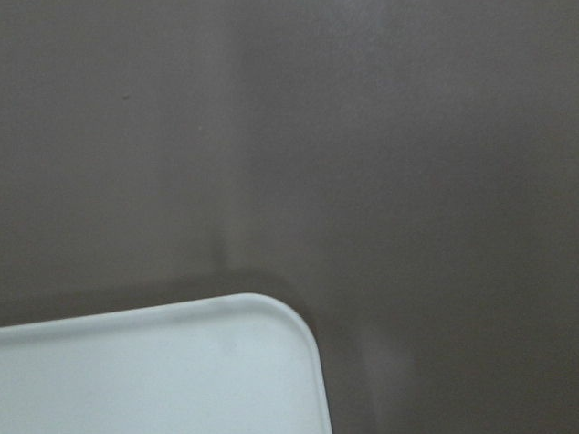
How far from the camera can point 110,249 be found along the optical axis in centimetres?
20.2

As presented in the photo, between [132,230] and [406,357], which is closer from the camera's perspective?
[406,357]

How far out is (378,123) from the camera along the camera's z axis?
7.20 inches

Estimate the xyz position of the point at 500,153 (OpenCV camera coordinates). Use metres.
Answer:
(0.087, -0.026, 0.173)

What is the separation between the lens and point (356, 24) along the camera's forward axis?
18.5 centimetres

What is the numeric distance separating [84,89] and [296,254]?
0.449 feet

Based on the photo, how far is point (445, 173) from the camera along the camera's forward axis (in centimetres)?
17.8

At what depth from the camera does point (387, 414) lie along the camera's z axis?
0.173 m

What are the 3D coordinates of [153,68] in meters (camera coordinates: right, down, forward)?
(-0.066, -0.072, 0.204)

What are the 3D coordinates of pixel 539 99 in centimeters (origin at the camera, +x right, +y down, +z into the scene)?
(10.1, -4.8, 17.0)

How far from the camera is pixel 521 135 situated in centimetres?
17.2

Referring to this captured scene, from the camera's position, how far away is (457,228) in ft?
0.574

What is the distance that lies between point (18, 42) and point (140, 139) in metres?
0.092

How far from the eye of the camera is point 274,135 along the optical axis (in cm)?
19.0

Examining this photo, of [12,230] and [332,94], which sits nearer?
[332,94]

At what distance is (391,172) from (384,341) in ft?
0.235

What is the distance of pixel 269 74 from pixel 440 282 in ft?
0.385

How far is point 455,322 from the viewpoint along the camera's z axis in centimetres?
17.1

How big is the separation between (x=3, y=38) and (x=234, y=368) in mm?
211

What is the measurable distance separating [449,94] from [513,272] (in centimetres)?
7.8
